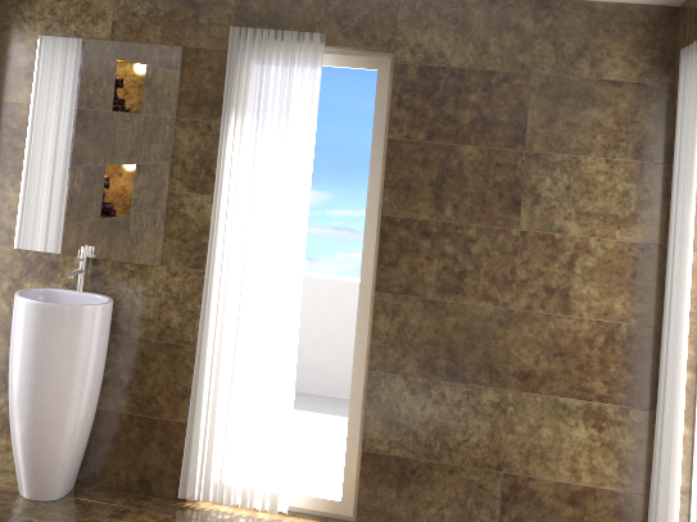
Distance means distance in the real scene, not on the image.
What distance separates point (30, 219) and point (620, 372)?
288cm

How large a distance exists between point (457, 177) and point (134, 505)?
6.96 feet

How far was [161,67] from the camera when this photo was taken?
212 inches

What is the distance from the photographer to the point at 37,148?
552 centimetres

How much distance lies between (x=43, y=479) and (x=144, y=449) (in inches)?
19.8

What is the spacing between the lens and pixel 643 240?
512cm

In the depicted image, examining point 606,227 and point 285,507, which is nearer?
point 606,227

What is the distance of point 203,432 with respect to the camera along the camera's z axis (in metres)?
5.48

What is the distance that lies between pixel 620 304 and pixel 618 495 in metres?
0.81

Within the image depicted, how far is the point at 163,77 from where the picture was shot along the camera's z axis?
5.38 meters

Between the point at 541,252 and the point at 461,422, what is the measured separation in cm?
85

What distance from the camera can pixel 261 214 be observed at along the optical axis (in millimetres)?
5350

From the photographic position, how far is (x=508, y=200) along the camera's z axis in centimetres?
519

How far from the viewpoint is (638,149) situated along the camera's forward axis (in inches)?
200

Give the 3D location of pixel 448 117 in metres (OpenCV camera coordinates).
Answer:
(0.47, -0.67, 5.19)

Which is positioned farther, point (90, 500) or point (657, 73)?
point (90, 500)

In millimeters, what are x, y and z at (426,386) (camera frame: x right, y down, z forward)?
(350, 548, 5335)

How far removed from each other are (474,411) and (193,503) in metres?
1.40

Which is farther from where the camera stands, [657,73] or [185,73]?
[185,73]

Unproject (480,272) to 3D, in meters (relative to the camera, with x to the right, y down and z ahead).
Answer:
(0.60, 0.04, 5.25)

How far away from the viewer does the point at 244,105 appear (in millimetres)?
5301
